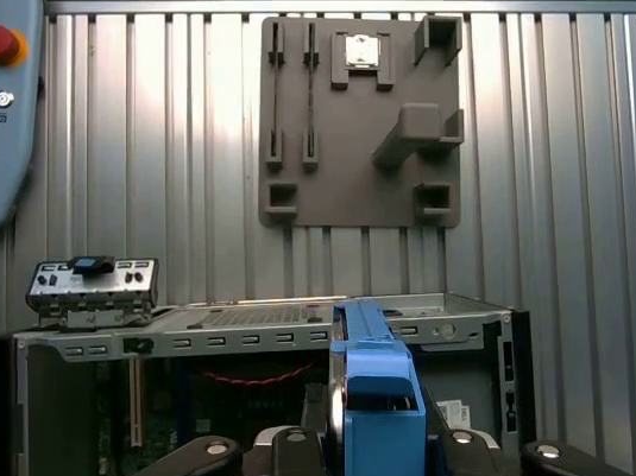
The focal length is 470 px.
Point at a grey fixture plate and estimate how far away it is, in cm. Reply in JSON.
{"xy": [335, 93], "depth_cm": 48.5}
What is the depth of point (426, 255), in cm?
48.7
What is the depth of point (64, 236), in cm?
47.0
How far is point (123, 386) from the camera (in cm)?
44.3
